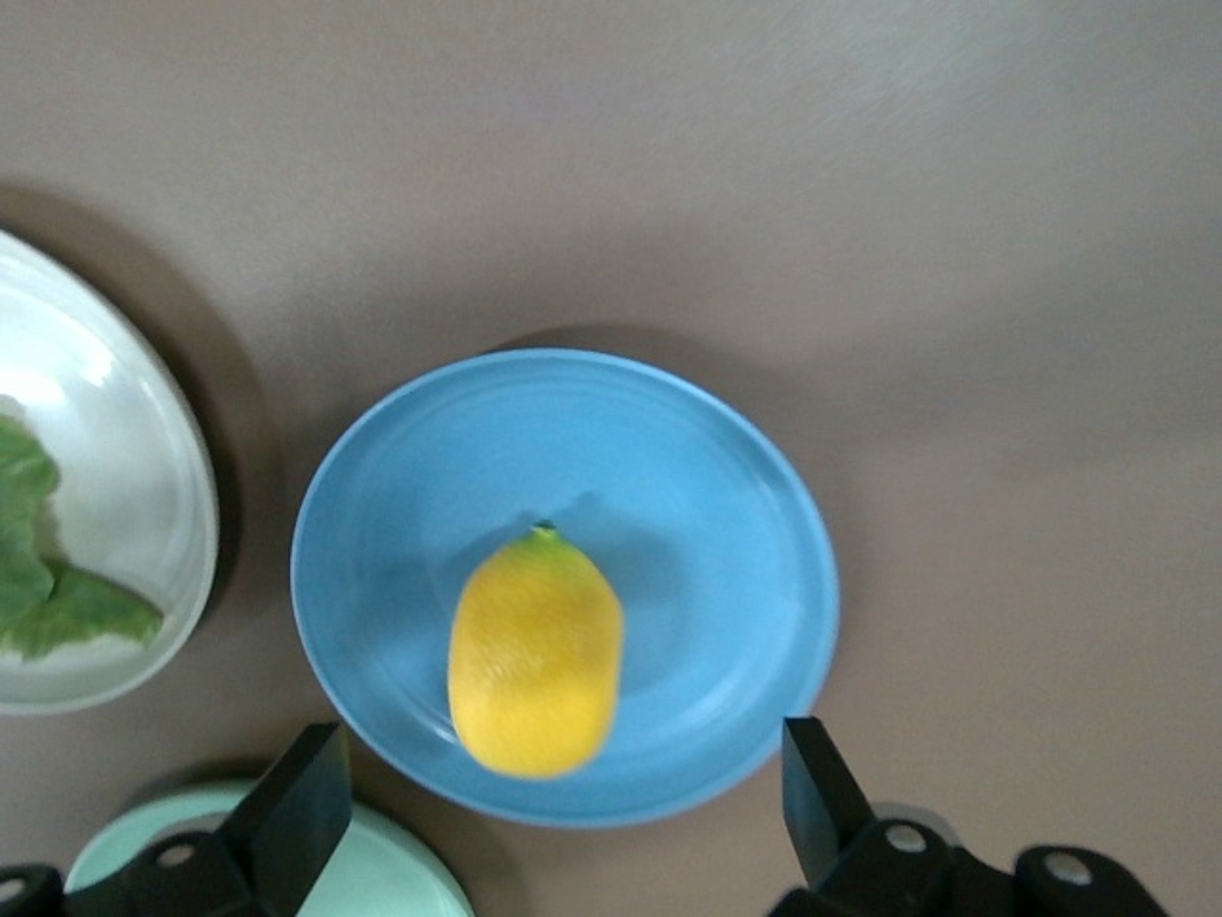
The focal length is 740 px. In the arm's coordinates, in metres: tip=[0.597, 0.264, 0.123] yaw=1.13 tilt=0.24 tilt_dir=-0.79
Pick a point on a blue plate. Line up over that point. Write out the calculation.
Blue plate: pixel (707, 533)
Spot straight below the gripper: (608, 518)
Offset right in the picture ≈ 0.037 m
Offset up in the picture ≈ -0.005 m
Picture right, in the arm's axes = (cos(yaw), sin(yaw)) = (cos(1.13), sin(1.13)) = (0.427, 0.904)
Picture up, in the arm's axes = (-sin(yaw), cos(yaw)) = (-0.904, 0.427)
Move = offset right × picture right + offset up × picture up = 0.037 × (0.427, 0.904) + (-0.005) × (-0.904, 0.427) = (0.020, 0.031) m
New position = tip + move = (0.597, 0.264) + (0.020, 0.031) = (0.617, 0.295) m
Distance to move = √(0.020² + 0.031²) = 0.037 m
Lined up to begin with (within 0.02 m)? 0.037 ≥ 0.02, so no
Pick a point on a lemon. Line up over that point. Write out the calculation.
Lemon: pixel (535, 648)
Spot straight below the gripper: (608, 518)
Offset right in the picture ≈ -0.019 m
Offset up in the picture ≈ -0.019 m
Picture right, in the arm's axes = (cos(yaw), sin(yaw)) = (cos(1.13), sin(1.13)) = (0.427, 0.904)
Picture up, in the arm's axes = (-sin(yaw), cos(yaw)) = (-0.904, 0.427)
Move = offset right × picture right + offset up × picture up = -0.019 × (0.427, 0.904) + (-0.019) × (-0.904, 0.427) = (0.009, -0.025) m
New position = tip + move = (0.597, 0.264) + (0.009, -0.025) = (0.606, 0.239) m
Distance to move = √(0.009² + (-0.025)²) = 0.027 m
Lined up to begin with (within 0.02 m)? 0.027 ≥ 0.02, so no
